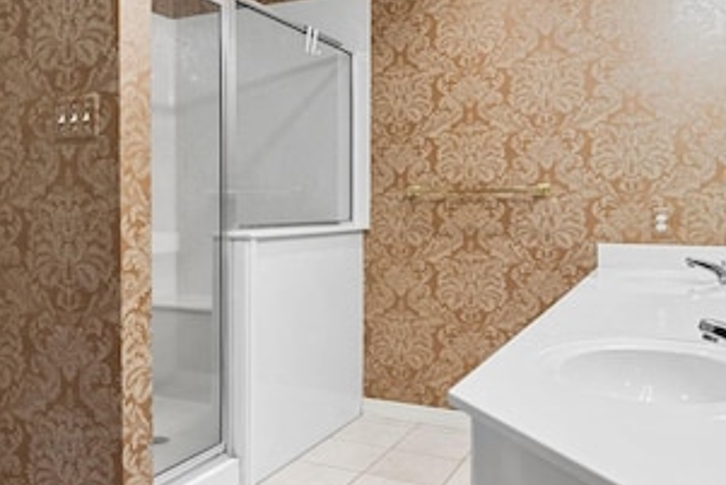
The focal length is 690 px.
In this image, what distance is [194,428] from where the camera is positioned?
245cm

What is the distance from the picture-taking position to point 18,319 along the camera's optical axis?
182cm

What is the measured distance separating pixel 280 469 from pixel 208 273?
2.78 feet

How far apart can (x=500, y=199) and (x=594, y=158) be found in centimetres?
43

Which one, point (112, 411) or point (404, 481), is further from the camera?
point (404, 481)

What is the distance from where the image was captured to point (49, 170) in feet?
5.75

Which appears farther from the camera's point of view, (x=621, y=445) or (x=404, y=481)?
(x=404, y=481)

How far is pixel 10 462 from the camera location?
1.85 meters

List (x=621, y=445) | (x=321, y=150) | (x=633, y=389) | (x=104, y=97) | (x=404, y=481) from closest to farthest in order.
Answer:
(x=621, y=445) < (x=633, y=389) < (x=104, y=97) < (x=404, y=481) < (x=321, y=150)

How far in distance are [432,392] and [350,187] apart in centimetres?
106

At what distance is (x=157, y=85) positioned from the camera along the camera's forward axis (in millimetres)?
2337

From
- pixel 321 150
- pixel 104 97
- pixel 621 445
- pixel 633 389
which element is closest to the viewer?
pixel 621 445

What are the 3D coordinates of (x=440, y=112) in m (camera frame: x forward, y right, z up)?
(3.22, 0.35, 0.61)

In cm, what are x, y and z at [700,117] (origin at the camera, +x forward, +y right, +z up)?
(281, 131, 50)

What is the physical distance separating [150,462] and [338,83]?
2042 millimetres

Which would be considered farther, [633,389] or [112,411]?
[112,411]

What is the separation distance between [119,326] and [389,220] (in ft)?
6.05

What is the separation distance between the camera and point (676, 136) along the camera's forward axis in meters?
2.84

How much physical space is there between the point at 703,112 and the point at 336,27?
169cm

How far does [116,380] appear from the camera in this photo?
66.9 inches

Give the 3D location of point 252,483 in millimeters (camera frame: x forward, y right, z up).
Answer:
(2507, -417, -882)

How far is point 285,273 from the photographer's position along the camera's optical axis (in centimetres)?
274

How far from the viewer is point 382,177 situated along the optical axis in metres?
3.36
